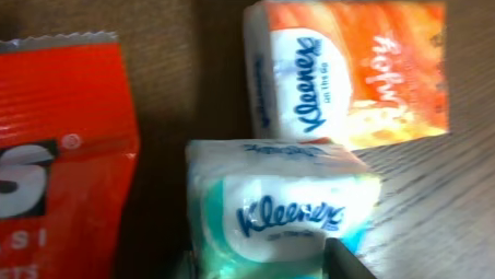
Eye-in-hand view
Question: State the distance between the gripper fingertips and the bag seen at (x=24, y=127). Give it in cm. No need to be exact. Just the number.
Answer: 6

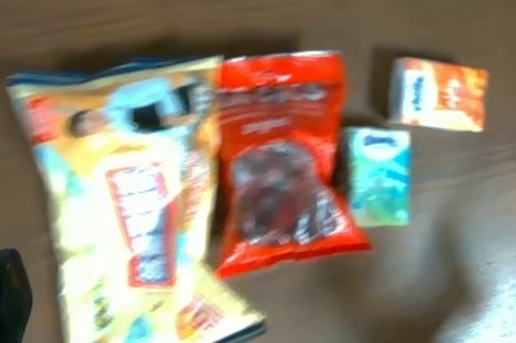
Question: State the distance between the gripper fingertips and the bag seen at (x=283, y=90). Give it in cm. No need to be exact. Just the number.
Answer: 27

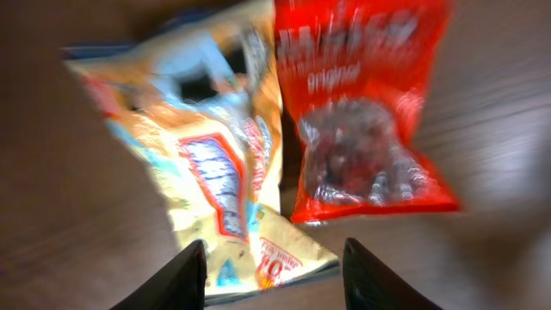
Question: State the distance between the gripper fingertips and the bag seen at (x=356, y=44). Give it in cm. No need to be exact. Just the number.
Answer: 14

